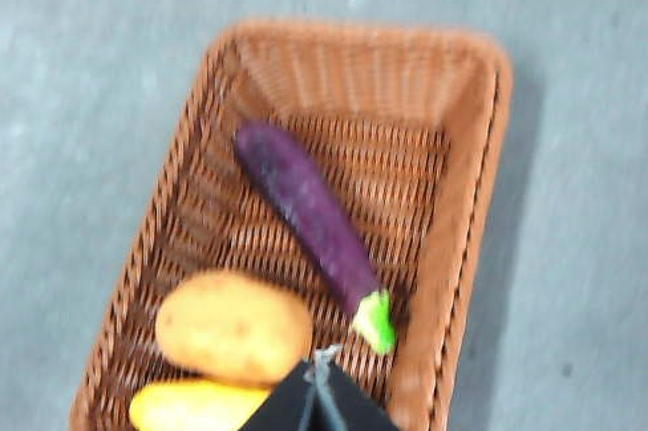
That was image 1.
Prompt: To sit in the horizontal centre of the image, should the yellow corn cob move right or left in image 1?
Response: right

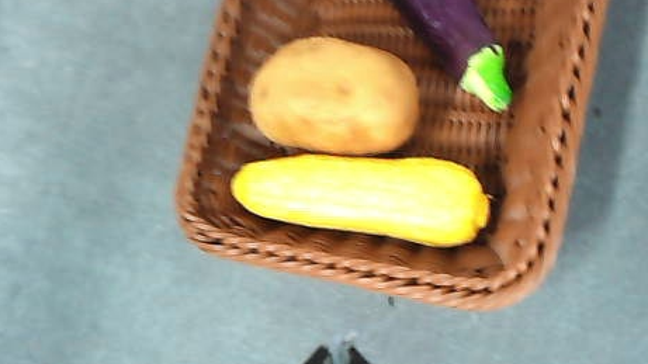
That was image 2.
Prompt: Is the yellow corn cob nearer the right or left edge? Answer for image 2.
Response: right

